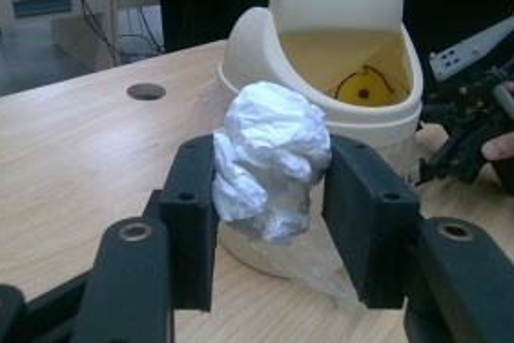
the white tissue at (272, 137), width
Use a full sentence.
Side to side, the width of the white tissue at (272, 137) is about 2.8 centimeters.
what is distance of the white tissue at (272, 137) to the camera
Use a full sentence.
The white tissue at (272, 137) lies at roughly 9.4 centimeters from the camera.
